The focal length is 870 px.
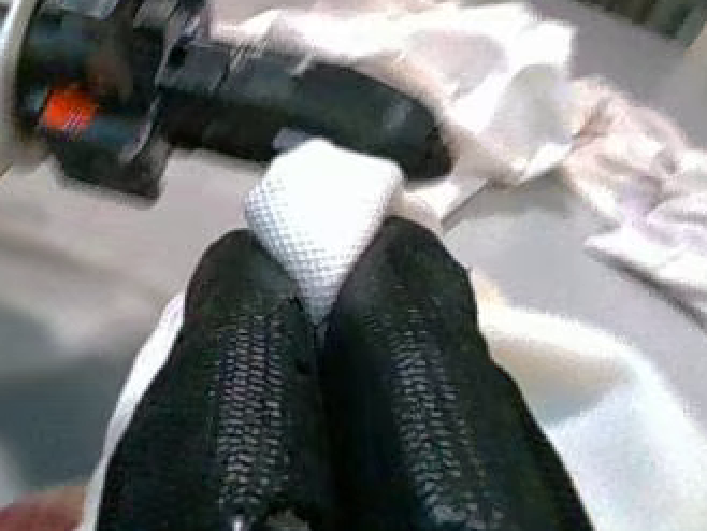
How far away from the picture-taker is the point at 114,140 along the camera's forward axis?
20.6 cm

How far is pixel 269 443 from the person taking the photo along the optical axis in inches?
2.42

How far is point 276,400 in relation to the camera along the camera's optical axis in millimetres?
65

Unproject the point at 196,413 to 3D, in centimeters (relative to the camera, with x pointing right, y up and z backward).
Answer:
(-1.2, -1.1, -6.3)

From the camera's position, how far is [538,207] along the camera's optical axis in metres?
0.589

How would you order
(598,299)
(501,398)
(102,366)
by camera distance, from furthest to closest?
(598,299), (102,366), (501,398)

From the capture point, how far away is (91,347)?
307mm

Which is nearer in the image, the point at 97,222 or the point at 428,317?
the point at 428,317

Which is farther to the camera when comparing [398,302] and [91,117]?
[91,117]

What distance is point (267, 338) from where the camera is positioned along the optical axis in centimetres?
7.0

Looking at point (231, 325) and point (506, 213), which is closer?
point (231, 325)

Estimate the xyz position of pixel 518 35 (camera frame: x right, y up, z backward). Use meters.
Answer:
(0.105, 0.148, -0.561)

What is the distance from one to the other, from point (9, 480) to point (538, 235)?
0.378 metres

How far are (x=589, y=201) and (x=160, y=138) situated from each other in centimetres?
46.2

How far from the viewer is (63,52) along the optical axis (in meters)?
0.204

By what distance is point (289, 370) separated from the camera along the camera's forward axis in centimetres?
6.8

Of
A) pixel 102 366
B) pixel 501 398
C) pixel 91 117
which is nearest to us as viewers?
pixel 501 398

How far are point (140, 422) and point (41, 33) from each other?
0.168 metres

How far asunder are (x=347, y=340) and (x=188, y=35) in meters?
0.166

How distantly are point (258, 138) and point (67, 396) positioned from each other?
0.404ft

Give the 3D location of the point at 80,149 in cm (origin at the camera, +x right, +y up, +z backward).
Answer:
(-6.8, 2.9, -20.7)

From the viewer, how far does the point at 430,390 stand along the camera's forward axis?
0.067 metres

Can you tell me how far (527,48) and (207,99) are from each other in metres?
0.386
